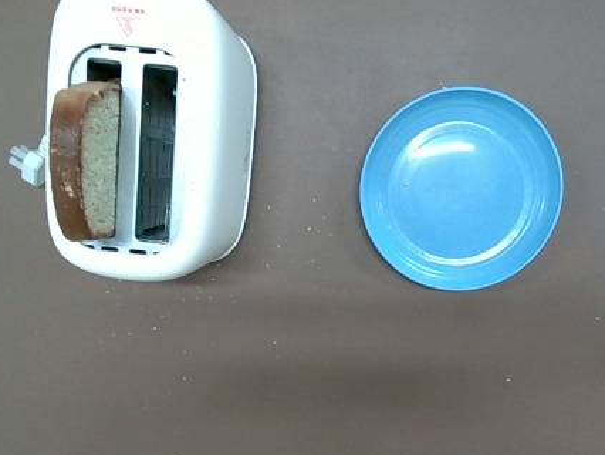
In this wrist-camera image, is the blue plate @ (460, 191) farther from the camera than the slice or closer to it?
Farther
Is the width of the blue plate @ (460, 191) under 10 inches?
Yes
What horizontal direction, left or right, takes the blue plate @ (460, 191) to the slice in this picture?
Left
